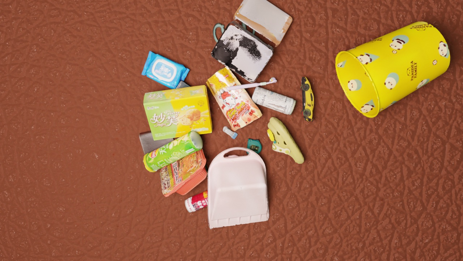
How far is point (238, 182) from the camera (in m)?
1.097
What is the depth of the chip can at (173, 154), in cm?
114.6
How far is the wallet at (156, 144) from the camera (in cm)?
121.2
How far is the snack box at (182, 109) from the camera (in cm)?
112.5
